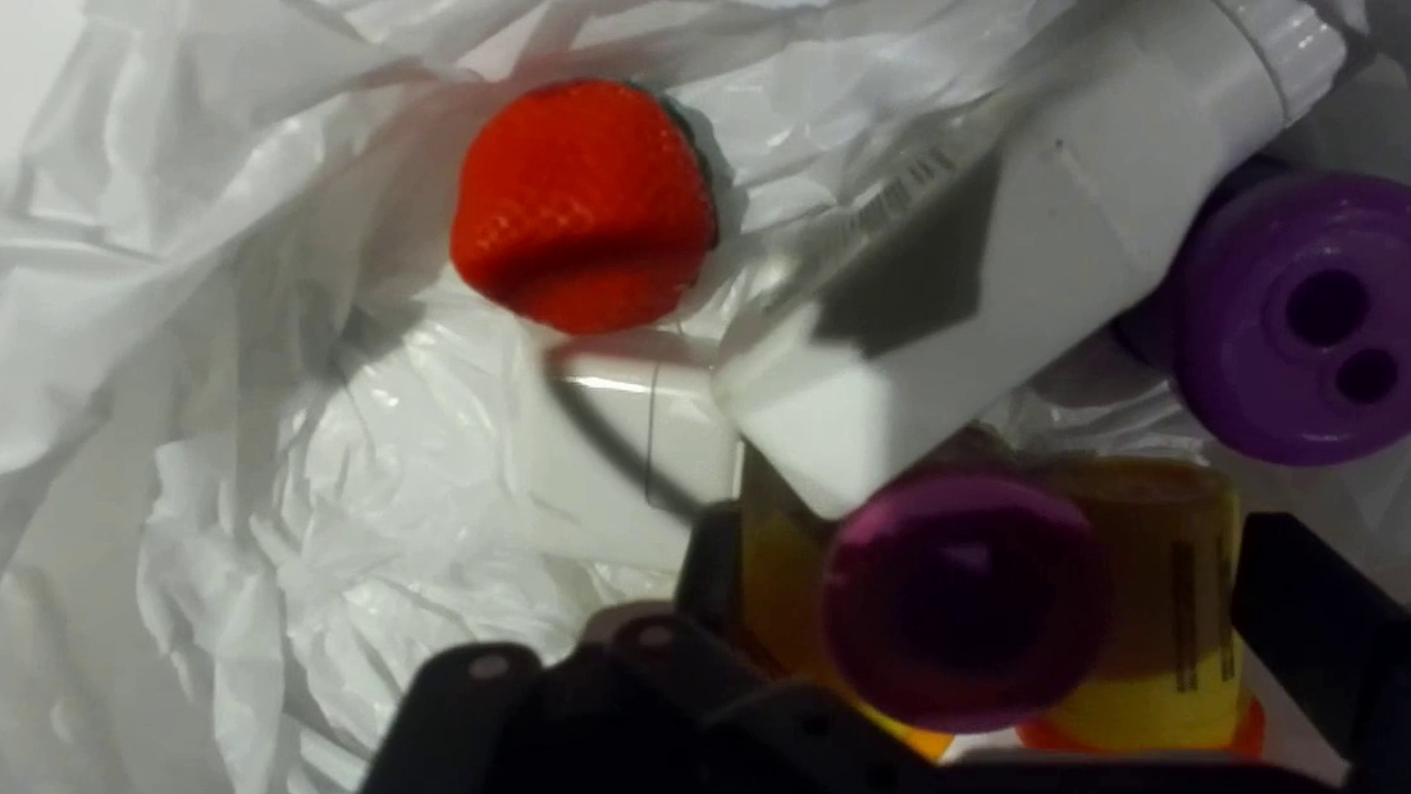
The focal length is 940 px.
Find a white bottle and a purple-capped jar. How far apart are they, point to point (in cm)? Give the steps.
White bottle: at (1013, 241), depth: about 13.9 cm
Purple-capped jar: at (1309, 322), depth: about 14.0 cm
Difference across the image: about 4.6 cm
Depth difference = 14.0 - 13.9 = 0.1 cm
Straight-line distance = sqrt(difference across the image^2 + depth difference^2) = sqrt(4.6^2 + 0.1^2) = 4.6 cm
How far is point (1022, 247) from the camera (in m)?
0.139
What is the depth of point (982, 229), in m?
0.139
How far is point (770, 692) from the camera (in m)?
0.097
